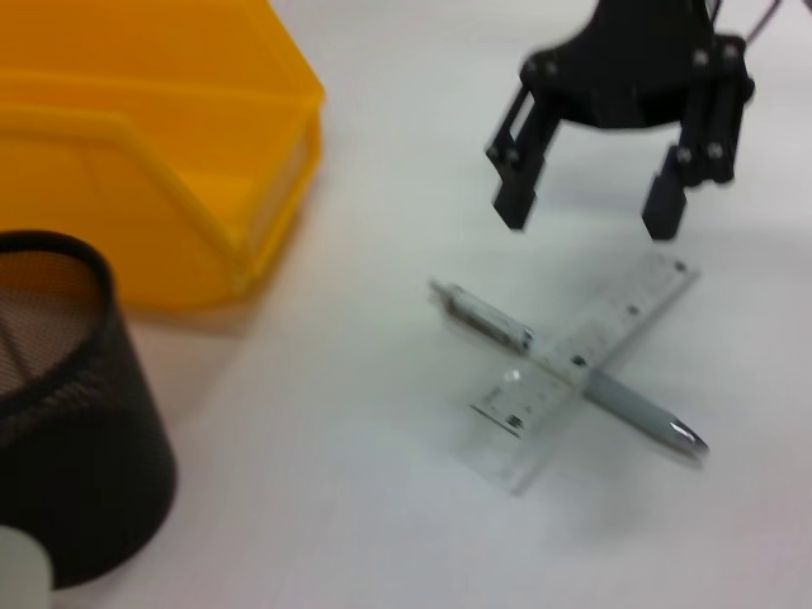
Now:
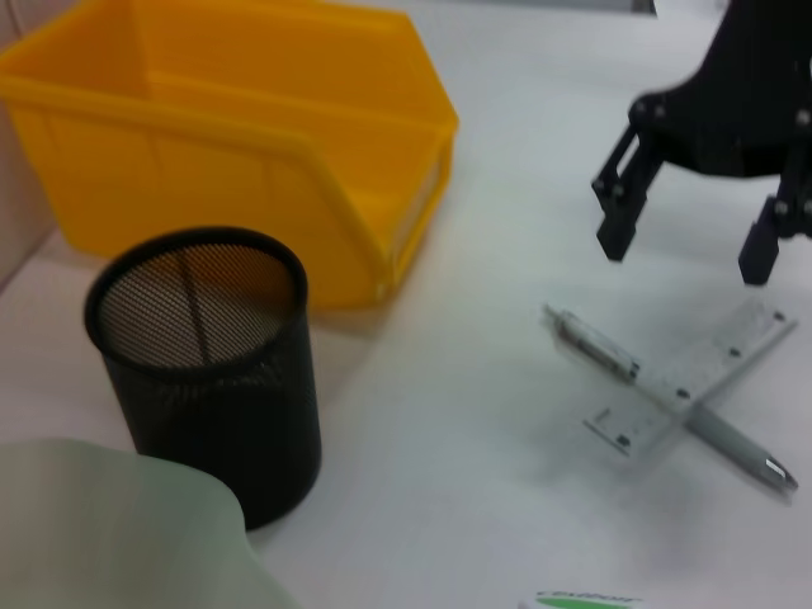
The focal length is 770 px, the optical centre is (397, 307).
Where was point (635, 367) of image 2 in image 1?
[527, 338]
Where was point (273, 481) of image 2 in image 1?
[111, 517]
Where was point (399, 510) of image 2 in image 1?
[270, 530]
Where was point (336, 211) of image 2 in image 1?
[170, 195]
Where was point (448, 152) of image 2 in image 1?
[312, 123]
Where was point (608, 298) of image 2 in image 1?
[499, 266]
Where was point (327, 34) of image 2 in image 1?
[159, 1]
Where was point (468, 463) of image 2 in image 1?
[350, 466]
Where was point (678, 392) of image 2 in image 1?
[573, 361]
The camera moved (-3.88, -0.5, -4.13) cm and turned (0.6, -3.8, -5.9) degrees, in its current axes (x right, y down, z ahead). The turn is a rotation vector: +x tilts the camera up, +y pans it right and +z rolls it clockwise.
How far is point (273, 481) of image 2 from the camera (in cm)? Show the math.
In image 1: (111, 517)
Lens distortion: small
Without the rotation = (111, 517) rotated by (-0.6, 3.8, 5.9) degrees = (147, 493)
Parallax in x = 147 - 273 = -126 px
Pixels from centre = 147 - 397 = -250 px
Depth = (focal length × move right - pixels from centre × move ahead) / parallax = (770 × (-3.88) - (-250) × (-4.13)) / (-126) = (-2987.6 - 1032.5) / (-126) = -4020.1 / (-126) = 31.9 cm
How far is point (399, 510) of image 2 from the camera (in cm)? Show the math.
In image 1: (270, 530)
Lens distortion: small
Without the rotation = (270, 530) rotated by (-0.6, 3.8, 5.9) degrees = (299, 525)
Parallax in x = 299 - 399 = -100 px
Pixels from centre = 299 - 397 = -98 px
Depth = (focal length × move right - pixels from centre × move ahead) / parallax = (770 × (-3.88) - (-98) × (-4.13)) / (-100) = (-2987.6 - 404.74) / (-100) = -3392.34 / (-100) = 33.9 cm
